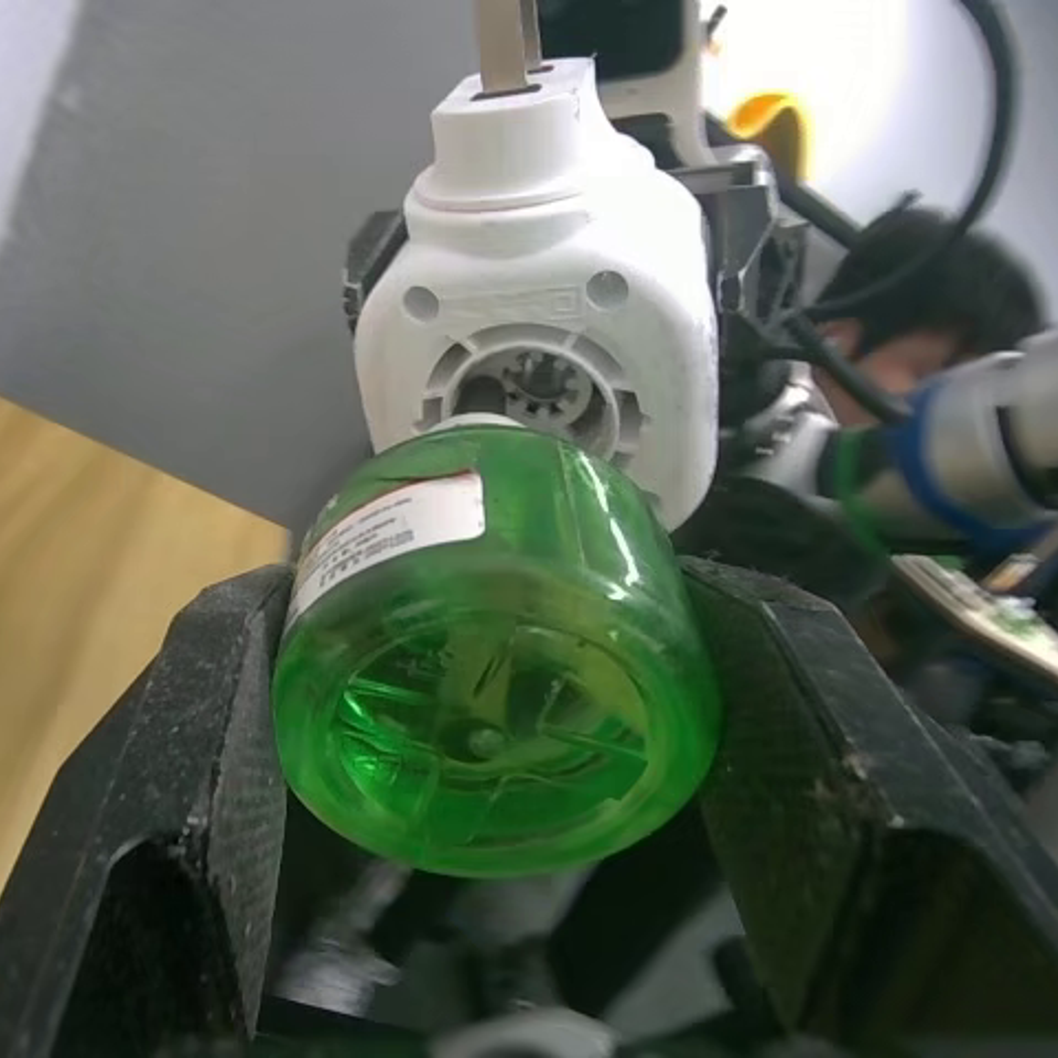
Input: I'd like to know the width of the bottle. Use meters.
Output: 0.039 metres
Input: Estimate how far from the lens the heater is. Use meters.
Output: 0.121 metres
